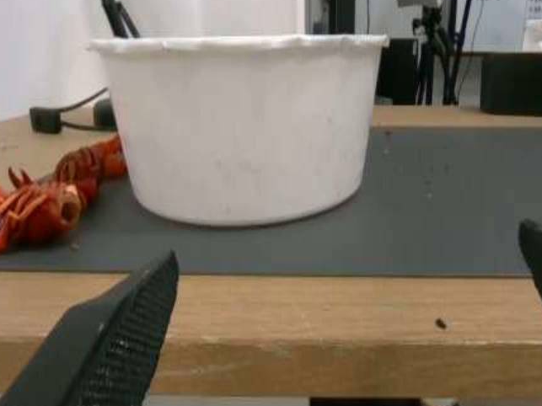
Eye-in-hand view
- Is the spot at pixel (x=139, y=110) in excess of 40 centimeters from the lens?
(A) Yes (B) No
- B
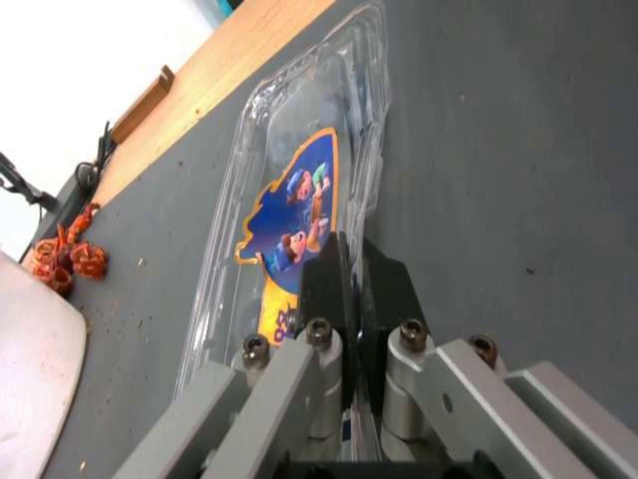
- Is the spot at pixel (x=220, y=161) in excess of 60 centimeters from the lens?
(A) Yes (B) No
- B
